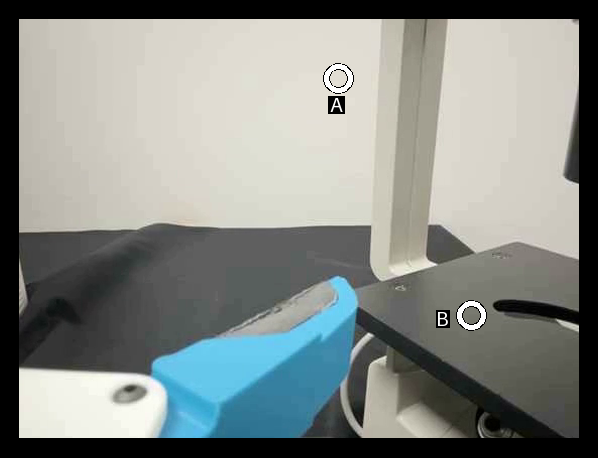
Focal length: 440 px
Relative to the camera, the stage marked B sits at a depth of 0.248 metres.
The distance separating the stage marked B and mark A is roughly 0.749 metres.
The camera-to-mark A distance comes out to 0.907 metres.
